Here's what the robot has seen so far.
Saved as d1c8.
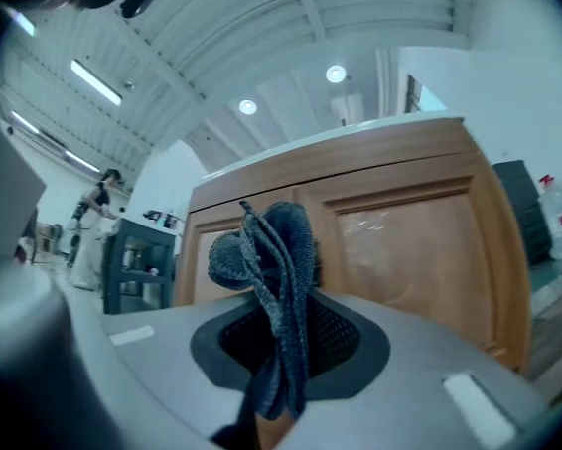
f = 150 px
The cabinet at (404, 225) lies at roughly 134 mm from the camera.
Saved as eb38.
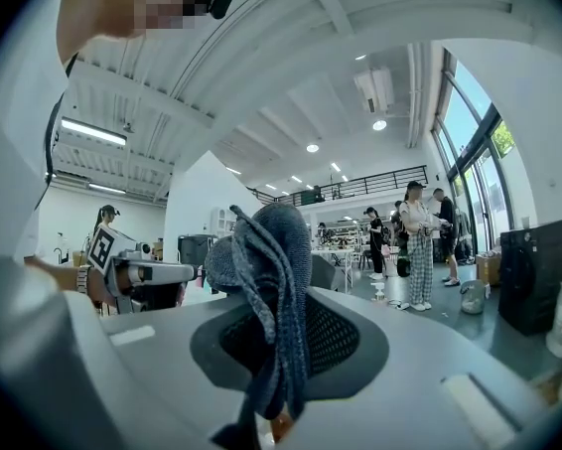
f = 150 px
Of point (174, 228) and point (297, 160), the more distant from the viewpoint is point (297, 160).
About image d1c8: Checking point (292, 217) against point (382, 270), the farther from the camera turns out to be point (382, 270).
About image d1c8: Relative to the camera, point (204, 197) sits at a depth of 323 mm.
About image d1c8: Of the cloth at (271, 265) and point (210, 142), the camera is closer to the cloth at (271, 265).
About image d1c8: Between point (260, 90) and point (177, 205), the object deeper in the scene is point (260, 90).
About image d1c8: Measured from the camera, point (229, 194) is 280 mm away.
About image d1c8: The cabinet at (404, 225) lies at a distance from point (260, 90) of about 6280 mm.
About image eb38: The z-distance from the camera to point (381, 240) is 3032 mm.
